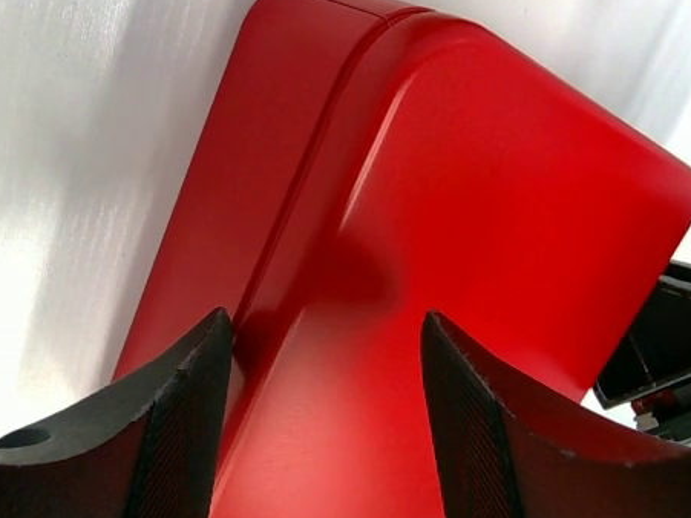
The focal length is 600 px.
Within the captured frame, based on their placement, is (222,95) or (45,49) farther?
(222,95)

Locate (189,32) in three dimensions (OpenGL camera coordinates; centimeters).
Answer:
(-4.3, 6.2, -16.4)

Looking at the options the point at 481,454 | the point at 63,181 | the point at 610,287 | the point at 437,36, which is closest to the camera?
the point at 481,454

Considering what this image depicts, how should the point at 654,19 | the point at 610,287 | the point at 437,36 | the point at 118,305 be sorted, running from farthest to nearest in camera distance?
the point at 654,19
the point at 610,287
the point at 118,305
the point at 437,36

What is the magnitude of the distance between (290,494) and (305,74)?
0.358 feet

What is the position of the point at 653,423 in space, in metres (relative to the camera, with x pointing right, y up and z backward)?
(0.134, -0.072, -0.262)

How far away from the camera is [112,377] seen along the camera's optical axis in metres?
0.202

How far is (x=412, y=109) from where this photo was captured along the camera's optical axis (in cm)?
12.9

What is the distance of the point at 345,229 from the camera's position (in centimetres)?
13.3

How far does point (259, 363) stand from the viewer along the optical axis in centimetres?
13.9

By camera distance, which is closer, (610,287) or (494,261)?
(494,261)

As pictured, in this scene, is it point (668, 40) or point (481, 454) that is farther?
point (668, 40)

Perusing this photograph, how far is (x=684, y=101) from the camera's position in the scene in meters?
0.332

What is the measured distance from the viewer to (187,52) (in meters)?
0.166

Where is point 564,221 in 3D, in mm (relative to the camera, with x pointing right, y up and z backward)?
(66, 11, -181)

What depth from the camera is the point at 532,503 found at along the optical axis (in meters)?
0.068

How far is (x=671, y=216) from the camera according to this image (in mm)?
218

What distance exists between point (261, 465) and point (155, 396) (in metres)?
0.065

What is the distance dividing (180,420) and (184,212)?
0.305ft

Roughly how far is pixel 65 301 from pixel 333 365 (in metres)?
0.088

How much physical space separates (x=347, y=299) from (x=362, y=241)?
0.59 inches

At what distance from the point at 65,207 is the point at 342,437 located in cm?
10.0

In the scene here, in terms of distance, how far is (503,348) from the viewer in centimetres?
19.2
